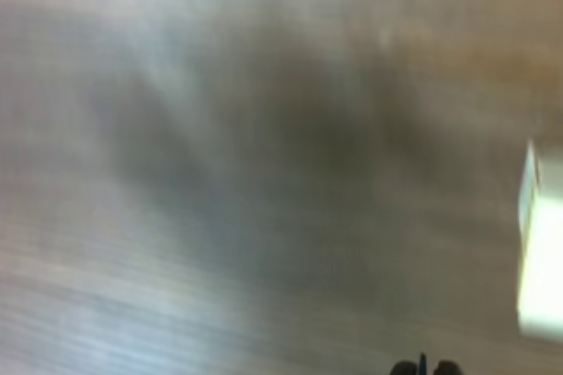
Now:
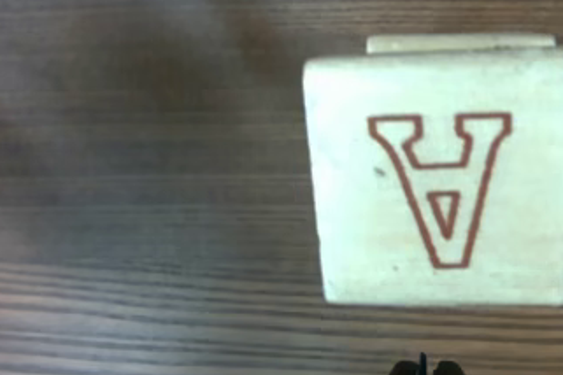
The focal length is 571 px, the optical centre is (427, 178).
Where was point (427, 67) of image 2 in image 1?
out of view
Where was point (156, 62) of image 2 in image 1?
[317, 127]
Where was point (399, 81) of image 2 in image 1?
out of view
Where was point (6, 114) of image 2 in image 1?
[191, 145]
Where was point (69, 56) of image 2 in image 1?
[251, 111]
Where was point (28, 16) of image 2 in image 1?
[228, 77]
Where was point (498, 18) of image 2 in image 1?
out of view
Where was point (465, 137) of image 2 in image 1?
out of view
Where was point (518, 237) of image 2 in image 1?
out of view
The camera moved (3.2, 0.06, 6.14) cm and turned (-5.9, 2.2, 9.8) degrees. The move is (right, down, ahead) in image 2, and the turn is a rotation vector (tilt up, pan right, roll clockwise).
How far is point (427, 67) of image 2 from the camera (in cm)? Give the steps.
Match in image 1: out of view, so can't triangulate
Depth: about 6.2 cm
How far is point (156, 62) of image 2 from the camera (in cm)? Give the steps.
Match in image 1: (317, 127)
Lens distortion: small
With the camera's turn undone = (317, 127) rotated by (5.9, -2.2, -9.8) degrees = (280, 89)
Disparity in x = 280 - 156 = 124 px
Pixels from centre = 280 - 427 = -147 px
Depth = (focal length * move right - pixels from centre * move ahead) / disparity = (571 * 3.2 - (-147) * 6.14) / 124 = (1827.2 - (-902.58)) / 124 = 2729.78 / 124 = 22.0 cm
